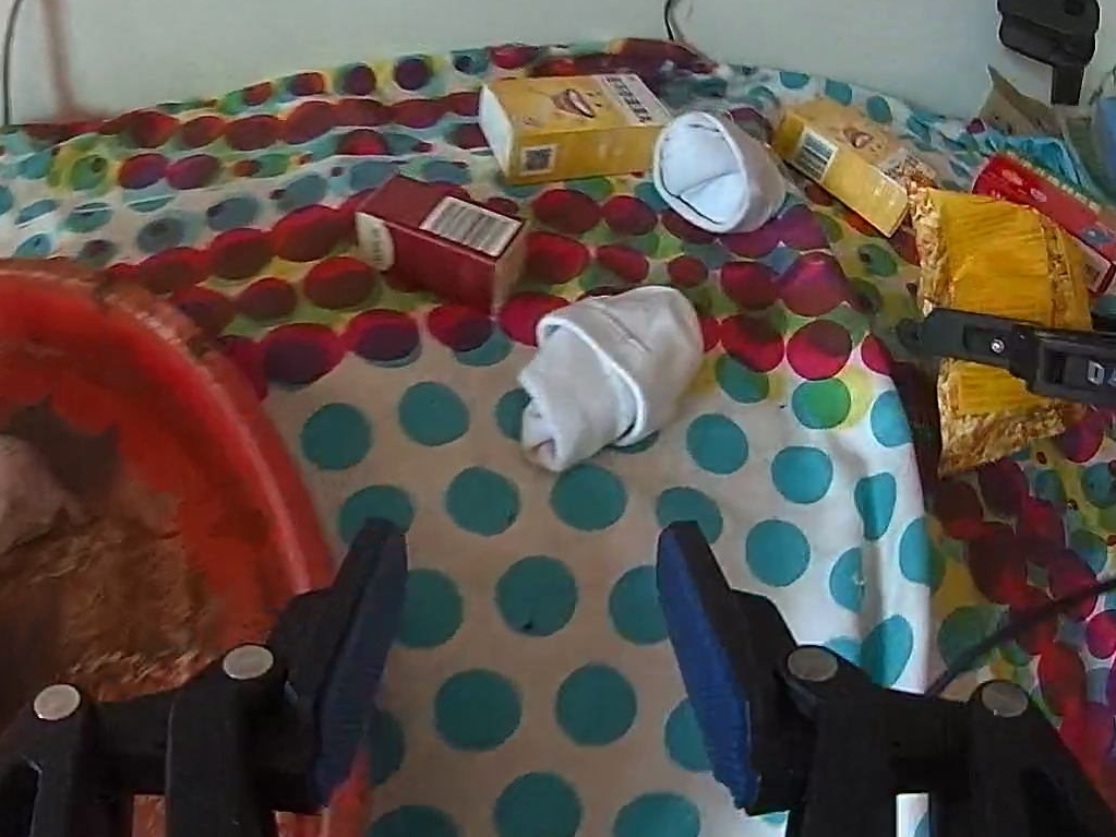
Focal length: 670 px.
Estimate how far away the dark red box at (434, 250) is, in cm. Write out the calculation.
Physical size ≈ 4.0 cm
Endpoints: (419, 285), (460, 191)
Size in pixels = √((460 − 419)² + (285 − 191)²) = 103 px
Depth = focal length × physical size / size in pixels = 670 × 4.0 / 103 = 26.0 cm
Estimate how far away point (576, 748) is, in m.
0.164
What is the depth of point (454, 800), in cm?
15.2
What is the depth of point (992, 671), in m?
0.177
